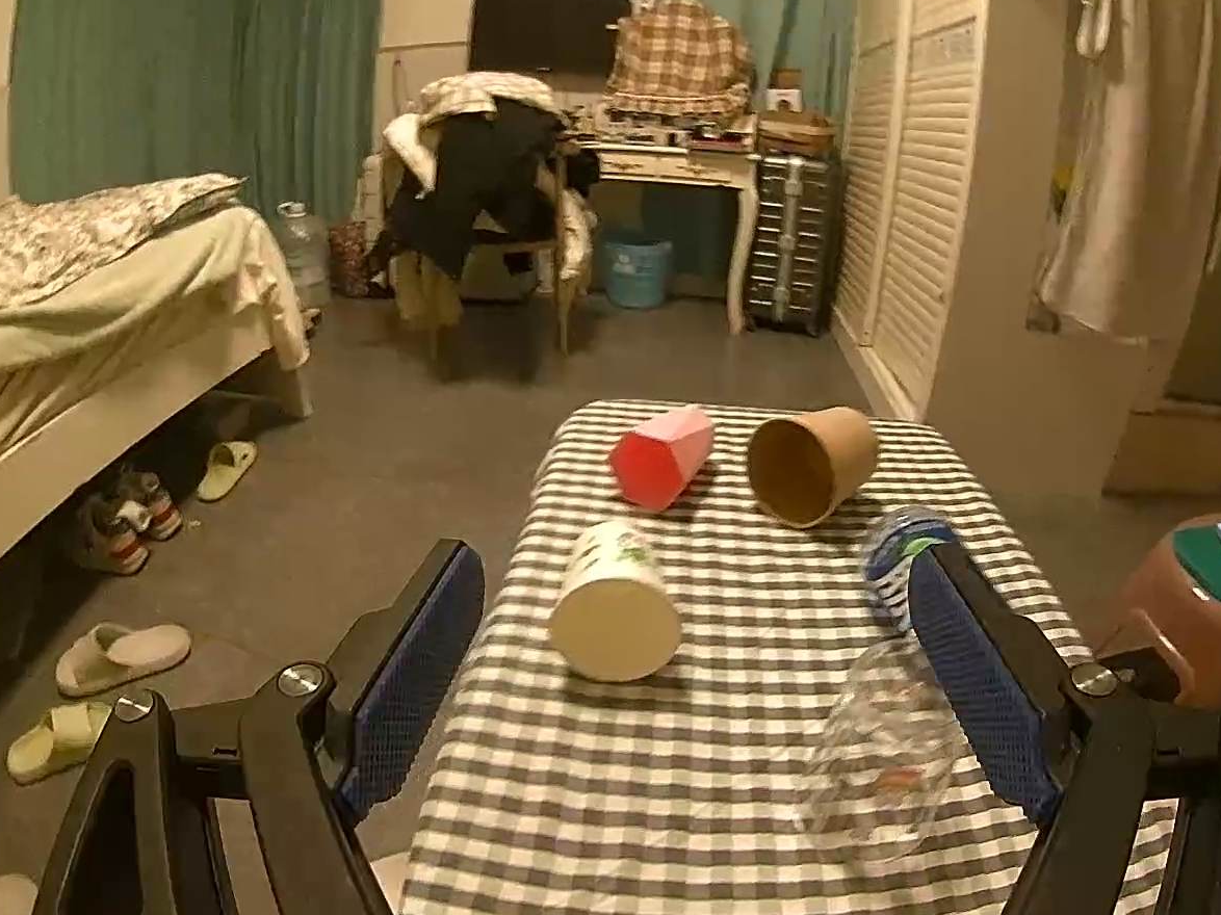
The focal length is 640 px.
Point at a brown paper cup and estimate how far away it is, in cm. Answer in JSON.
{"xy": [790, 491], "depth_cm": 51.1}
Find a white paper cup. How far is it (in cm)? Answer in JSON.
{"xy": [612, 627], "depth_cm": 31.6}
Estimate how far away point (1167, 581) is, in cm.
51.6
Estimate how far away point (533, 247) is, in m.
1.96
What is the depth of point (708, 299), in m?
2.86
